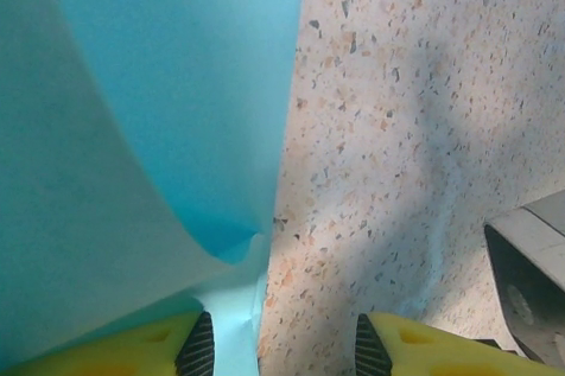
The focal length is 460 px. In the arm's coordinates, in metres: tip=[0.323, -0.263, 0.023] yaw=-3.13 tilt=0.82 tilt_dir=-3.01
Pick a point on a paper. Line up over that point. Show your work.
Paper: at (99, 32)
Where the gripper would land: (244, 309)
Error right in the image ≈ -0.022 m
Error up in the image ≈ 0.060 m
Image right, in the arm's axes = (cos(yaw), sin(yaw)) = (cos(-3.13), sin(-3.13)) = (-1.000, -0.012)
Image up, in the arm's axes = (-sin(yaw), cos(yaw)) = (0.012, -1.000)
Move = error right × image right + error up × image up = -0.022 × (-1.000, -0.012) + 0.060 × (0.012, -1.000) = (0.023, -0.060) m
Goal = tip + move = (0.323, -0.263) + (0.023, -0.060) = (0.346, -0.323) m
Length of the move = √(0.023² + (-0.060)²) = 0.064 m
Lined up before the move (within 0.02 m)? 0.064 ≥ 0.02, so no
